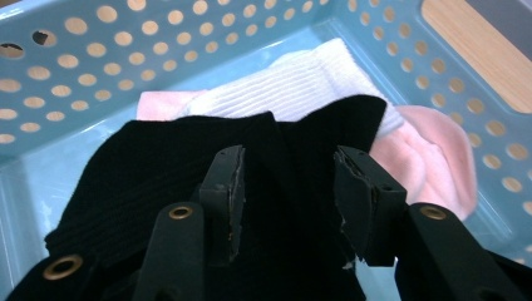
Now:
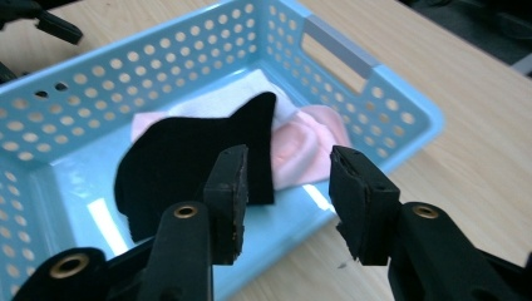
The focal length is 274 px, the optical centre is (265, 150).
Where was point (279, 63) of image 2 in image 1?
[365, 28]
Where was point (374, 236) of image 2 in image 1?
on the gripper
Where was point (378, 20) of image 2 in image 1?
out of view
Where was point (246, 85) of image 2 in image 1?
[317, 64]
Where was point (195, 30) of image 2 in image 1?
out of view
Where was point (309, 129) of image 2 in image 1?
[412, 151]
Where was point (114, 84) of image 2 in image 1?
[107, 46]
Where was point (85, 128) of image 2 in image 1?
[66, 111]
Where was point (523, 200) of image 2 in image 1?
out of view
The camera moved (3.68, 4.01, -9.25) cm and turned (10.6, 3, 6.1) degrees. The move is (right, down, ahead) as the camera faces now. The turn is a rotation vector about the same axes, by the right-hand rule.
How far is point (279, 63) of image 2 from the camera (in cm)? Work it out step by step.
In image 1: (365, 28)
Lens distortion: small
Corrected for the turn = (365, 28) rotated by (-10.6, -3, -6.1) degrees = (333, 78)
Parallax in x = 333 − 279 = 54 px
Pixels from centre = 333 − 265 = 68 px
Depth = (focal length × move right − pixels from centre × move ahead) ÷ parallax = (274 × 3.68 − 68 × (-9.25)) ÷ 54 = (1008.32 − (-629)) ÷ 54 = 1637.32 ÷ 54 = 30.3 cm
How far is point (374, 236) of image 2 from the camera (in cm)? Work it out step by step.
In image 1: it moves with the camera, so can't triangulate
Depth ≈ 7.5 cm
